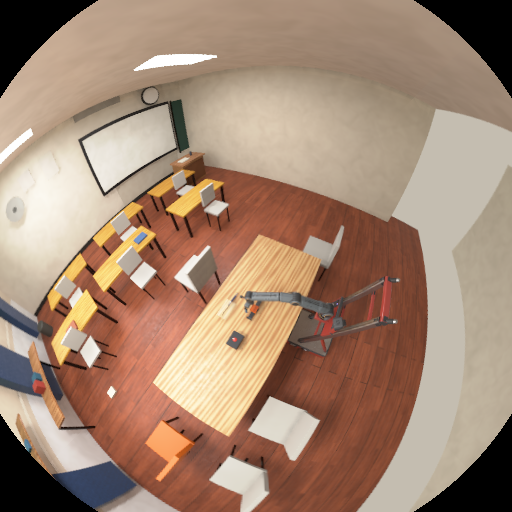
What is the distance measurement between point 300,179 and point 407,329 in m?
4.41

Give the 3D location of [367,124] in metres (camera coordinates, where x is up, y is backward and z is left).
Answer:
(2.809, -2.624, -2.381)

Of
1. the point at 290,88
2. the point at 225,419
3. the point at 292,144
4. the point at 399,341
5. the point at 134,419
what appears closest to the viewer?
the point at 225,419

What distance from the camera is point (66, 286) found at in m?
1.98

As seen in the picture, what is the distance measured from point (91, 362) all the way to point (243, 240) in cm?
350.2

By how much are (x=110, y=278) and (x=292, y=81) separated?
17.403 ft

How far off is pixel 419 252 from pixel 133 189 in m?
8.25

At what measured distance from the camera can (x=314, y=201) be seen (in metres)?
4.38

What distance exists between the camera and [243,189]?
4.70 meters

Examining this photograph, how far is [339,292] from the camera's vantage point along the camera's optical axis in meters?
2.82

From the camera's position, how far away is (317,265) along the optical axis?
2.26 metres

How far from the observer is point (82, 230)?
10.673 feet

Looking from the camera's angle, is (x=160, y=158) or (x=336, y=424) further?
(x=160, y=158)

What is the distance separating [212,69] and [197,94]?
1.35 meters

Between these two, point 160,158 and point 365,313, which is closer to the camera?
point 365,313

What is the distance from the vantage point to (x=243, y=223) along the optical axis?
3.85 metres

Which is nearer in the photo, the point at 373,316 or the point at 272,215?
the point at 373,316

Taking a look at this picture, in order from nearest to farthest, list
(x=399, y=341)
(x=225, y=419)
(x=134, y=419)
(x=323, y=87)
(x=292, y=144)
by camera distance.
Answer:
(x=225, y=419), (x=134, y=419), (x=399, y=341), (x=323, y=87), (x=292, y=144)

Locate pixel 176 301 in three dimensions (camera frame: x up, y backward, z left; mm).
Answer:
(-754, -2741, 1317)

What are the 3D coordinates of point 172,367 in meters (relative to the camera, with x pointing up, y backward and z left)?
(-1.152, -1.487, 0.863)

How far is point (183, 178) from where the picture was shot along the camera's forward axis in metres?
3.87

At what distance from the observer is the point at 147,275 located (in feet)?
8.18

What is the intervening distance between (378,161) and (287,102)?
250.6 centimetres
